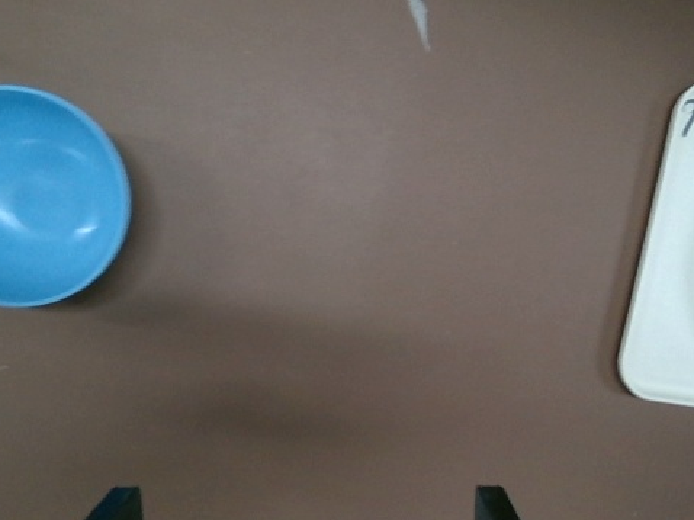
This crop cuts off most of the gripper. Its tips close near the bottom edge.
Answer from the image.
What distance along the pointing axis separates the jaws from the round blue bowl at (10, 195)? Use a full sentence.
The along-axis distance from the fingertips to the round blue bowl at (10, 195) works out to 8.7 inches.
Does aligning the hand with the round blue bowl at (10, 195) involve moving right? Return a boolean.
False
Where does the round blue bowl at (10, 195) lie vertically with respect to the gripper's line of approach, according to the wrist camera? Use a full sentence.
In the gripper's own frame, the round blue bowl at (10, 195)'s up/down displacement from the approach line is 4.1 inches up.
